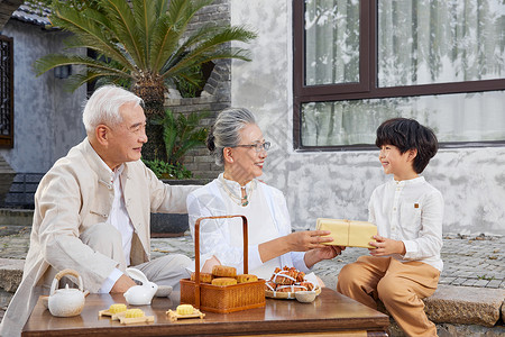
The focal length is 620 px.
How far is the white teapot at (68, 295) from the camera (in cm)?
211.5
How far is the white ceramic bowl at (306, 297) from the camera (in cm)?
235.5
